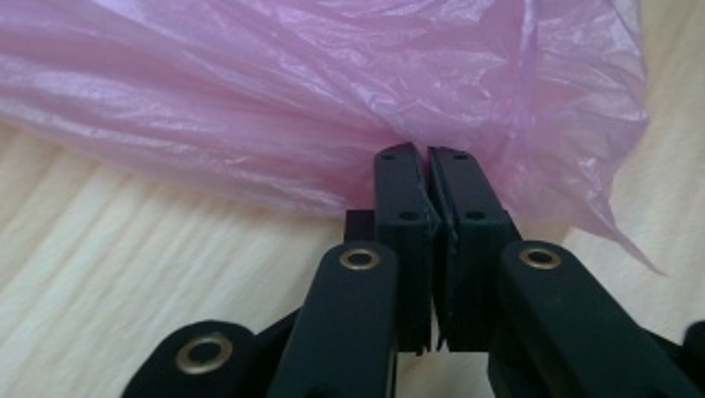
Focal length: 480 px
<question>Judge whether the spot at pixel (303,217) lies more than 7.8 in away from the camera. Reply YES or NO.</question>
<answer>NO</answer>
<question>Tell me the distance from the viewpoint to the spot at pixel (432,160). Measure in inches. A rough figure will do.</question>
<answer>Roughly 4 in from the viewpoint.</answer>
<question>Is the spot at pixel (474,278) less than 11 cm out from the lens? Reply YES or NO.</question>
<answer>YES</answer>
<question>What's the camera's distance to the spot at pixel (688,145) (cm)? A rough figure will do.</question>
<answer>The spot at pixel (688,145) sits about 12 cm away.</answer>
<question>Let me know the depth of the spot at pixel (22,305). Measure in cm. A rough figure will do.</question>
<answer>Approximately 11 cm.</answer>
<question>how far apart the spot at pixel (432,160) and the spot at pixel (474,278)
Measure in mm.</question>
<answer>Estimated: 29 mm.</answer>
